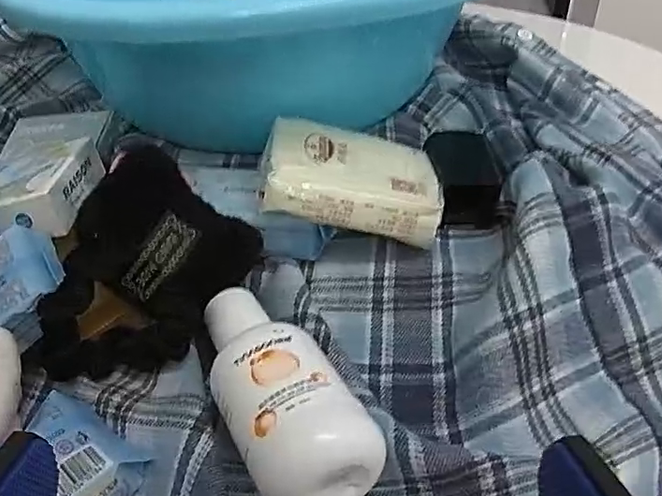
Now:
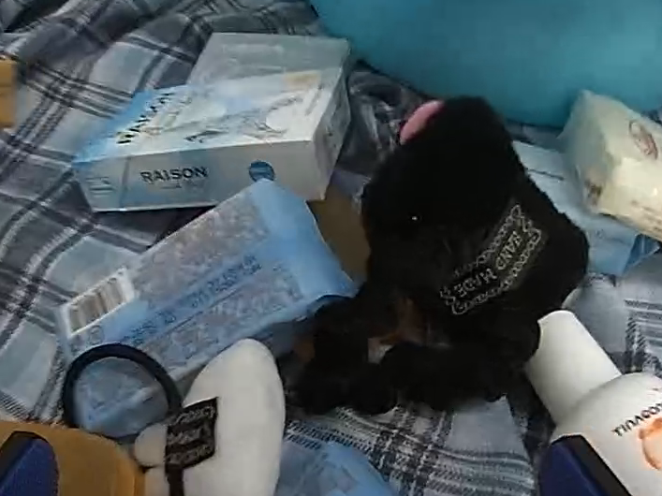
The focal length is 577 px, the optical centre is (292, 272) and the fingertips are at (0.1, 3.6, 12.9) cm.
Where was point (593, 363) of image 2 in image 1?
[242, 322]
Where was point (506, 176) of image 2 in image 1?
[168, 196]
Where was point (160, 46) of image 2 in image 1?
out of view
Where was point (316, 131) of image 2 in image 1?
[54, 187]
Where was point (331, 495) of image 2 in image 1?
[45, 421]
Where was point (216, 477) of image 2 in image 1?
out of view
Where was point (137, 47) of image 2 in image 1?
out of view
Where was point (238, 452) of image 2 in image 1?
out of view
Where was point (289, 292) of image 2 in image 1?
[20, 294]
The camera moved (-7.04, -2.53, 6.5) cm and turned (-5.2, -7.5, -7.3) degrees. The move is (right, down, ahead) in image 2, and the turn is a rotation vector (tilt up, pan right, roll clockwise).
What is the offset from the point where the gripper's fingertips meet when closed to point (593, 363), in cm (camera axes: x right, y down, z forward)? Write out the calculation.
Match in image 1: (242, 322)
Lens distortion: too large to triangulate
Depth by eye: about 13.3 cm
Right of the camera: about 7.8 cm
Down from the camera: about 2.3 cm
From the fingertips = (right, down, depth) - fingertips = (7.8, 2.3, 13.3) - (0.1, 3.6, 12.9) = (7.7, -1.3, 0.4) cm
Is that point where the fingertips would close? no
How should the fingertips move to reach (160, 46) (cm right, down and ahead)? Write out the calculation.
Match in image 1: out of view, so can't triangulate
Depth by eye: about 25.9 cm
Right of the camera: about -6.4 cm
Down from the camera: about -11.0 cm
From the fingertips = (right, down, depth) - fingertips = (-6.4, -11.0, 25.9) - (0.1, 3.6, 12.9) = (-6.5, -14.6, 13.0) cm
Is that point where the fingertips would close? no
